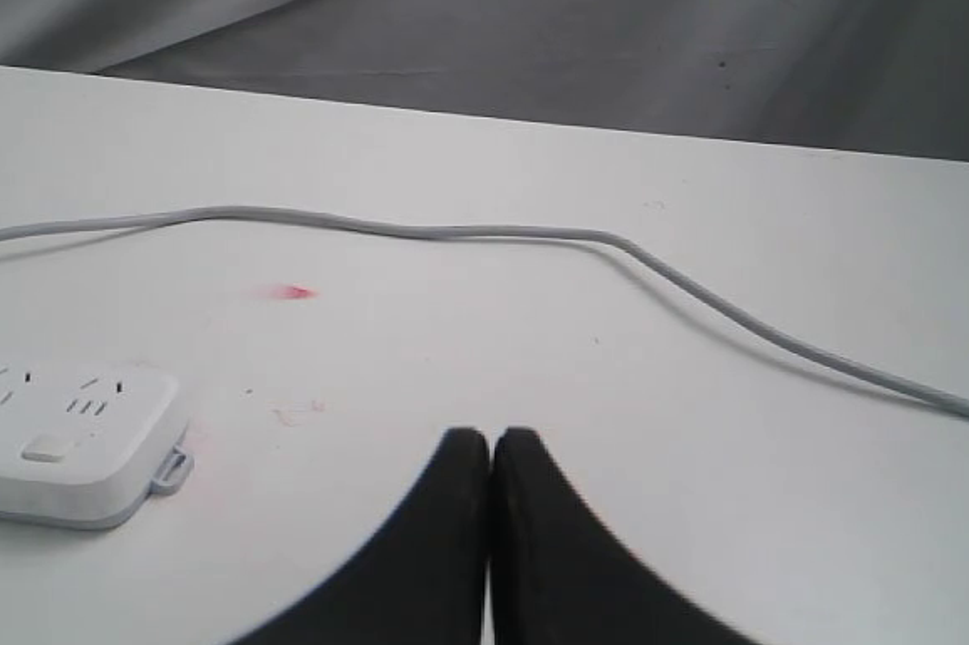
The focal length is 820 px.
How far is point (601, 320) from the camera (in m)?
0.464
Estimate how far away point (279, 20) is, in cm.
125.2
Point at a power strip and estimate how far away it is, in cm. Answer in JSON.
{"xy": [51, 443], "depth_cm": 33.1}
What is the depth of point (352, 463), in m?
0.368
